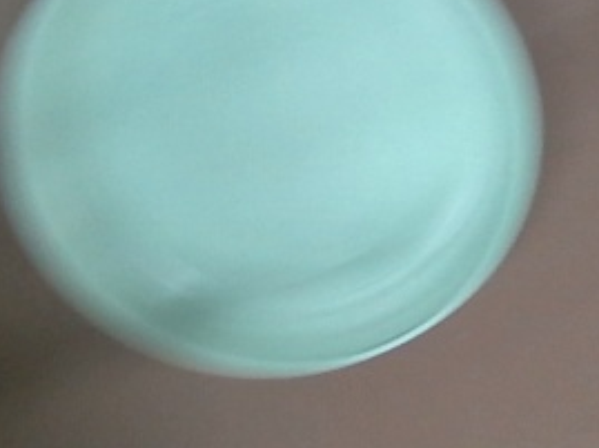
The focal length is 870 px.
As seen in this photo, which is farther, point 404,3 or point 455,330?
point 455,330

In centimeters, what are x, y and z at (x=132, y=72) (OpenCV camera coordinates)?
(-6.3, -5.9, 34.5)

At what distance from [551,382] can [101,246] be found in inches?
8.61

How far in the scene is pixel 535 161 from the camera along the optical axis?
347mm

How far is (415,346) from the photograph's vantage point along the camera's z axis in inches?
16.06

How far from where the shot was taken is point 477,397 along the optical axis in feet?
1.379

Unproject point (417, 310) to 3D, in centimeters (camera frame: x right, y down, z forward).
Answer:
(5.2, 3.8, 38.0)

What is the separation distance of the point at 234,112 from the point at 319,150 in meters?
0.037

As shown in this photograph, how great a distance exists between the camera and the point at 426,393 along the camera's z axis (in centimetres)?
41.9

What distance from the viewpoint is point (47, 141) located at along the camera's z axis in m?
0.352

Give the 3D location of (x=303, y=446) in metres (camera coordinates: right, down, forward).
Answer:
(0.004, 0.109, 0.435)

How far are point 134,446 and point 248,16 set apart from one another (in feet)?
0.713

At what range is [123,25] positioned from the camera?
13.23 inches

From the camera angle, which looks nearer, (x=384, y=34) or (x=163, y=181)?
(x=384, y=34)

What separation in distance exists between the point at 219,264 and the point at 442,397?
0.129 metres

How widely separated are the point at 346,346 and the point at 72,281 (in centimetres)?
12.1

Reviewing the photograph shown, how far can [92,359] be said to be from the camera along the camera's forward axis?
41.4 cm

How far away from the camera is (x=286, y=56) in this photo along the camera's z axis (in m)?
0.341

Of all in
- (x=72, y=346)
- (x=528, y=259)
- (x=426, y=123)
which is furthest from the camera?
(x=72, y=346)

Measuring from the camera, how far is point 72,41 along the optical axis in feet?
1.103

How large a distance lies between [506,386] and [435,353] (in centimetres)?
4.2

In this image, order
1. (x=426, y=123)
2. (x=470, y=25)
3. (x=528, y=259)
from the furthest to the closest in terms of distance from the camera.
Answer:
(x=528, y=259) > (x=426, y=123) > (x=470, y=25)

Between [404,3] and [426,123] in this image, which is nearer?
[404,3]
